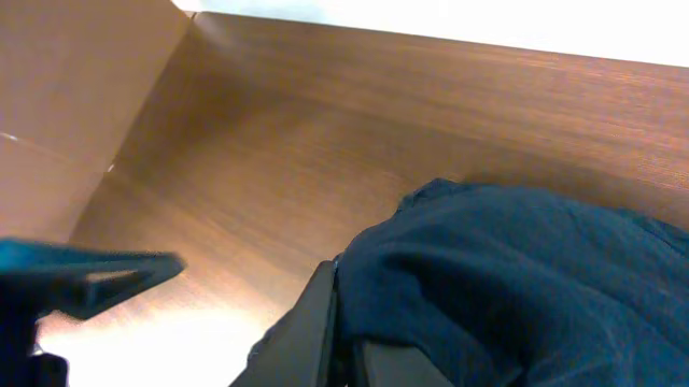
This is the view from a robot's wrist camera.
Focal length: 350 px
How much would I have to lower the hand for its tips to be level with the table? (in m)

0.365 m

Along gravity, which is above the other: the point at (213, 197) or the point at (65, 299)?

the point at (65, 299)

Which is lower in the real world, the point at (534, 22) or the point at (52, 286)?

the point at (534, 22)

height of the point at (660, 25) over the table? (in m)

0.060 m

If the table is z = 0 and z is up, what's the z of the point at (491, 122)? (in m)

0.000 m

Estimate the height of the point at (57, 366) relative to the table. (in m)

0.330 m

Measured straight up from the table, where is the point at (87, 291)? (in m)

0.331 m

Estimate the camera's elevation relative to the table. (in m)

0.458 m

